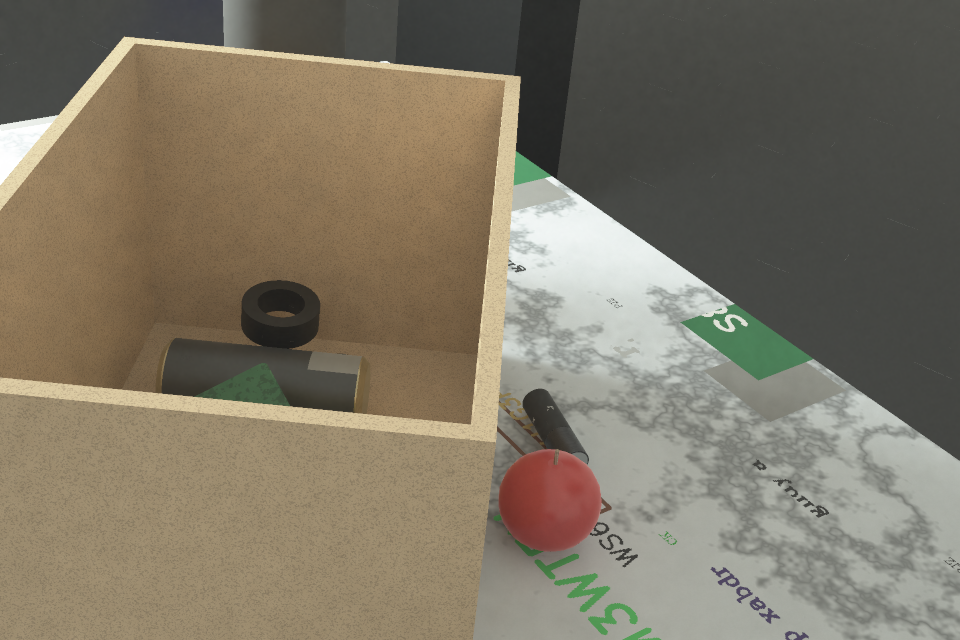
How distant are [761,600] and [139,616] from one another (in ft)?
1.212

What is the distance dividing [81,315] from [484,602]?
296mm

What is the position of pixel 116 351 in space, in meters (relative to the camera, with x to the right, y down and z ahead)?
(-0.243, 0.021, 0.823)

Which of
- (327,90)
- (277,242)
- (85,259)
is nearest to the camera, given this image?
(85,259)

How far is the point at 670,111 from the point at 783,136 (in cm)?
27.8

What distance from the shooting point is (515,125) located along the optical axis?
0.738 metres

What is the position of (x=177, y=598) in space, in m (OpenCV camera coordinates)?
(-0.133, 0.123, 0.543)

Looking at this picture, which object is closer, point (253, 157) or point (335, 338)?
point (253, 157)

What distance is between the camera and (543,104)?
2365mm

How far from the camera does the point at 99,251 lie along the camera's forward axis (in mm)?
765

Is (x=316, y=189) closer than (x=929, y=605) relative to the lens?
No

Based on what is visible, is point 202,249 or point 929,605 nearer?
point 929,605

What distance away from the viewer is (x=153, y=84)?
31.88 inches

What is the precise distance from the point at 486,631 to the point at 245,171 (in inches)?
13.94

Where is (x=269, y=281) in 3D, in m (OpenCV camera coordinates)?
(-0.146, -0.027, 0.851)

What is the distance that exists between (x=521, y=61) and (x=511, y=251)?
1.297m

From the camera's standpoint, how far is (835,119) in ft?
10.017

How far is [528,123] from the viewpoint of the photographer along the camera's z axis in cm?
236.8

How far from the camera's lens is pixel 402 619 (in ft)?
1.780

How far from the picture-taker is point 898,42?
11.721ft

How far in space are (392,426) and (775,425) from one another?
46.2cm

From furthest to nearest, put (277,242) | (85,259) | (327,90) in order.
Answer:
(277,242) > (327,90) > (85,259)

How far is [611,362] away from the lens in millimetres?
927
